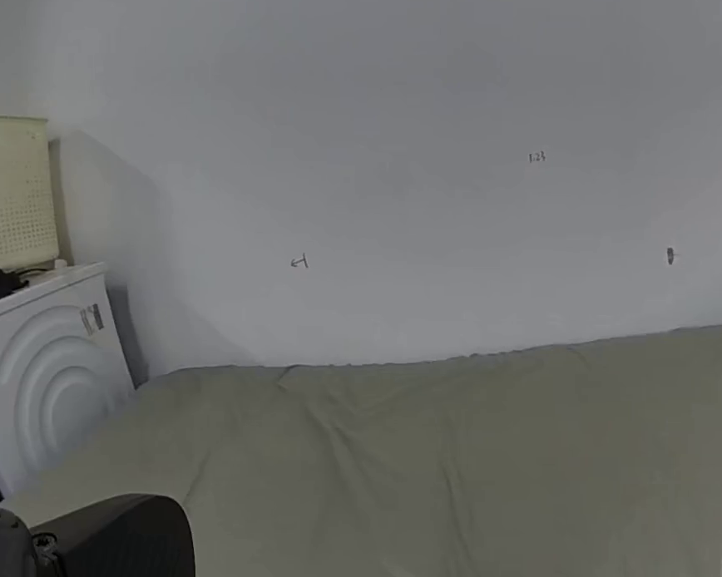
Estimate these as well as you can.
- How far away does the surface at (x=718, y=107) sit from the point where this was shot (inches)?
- 35.7 in, roughly.
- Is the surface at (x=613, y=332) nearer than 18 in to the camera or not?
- No
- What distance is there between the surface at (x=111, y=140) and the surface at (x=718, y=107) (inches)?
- It's about 68.9 in.
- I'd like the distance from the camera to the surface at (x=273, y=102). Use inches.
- Close to 46.6 in.
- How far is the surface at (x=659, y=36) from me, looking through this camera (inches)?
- About 35.6 in.
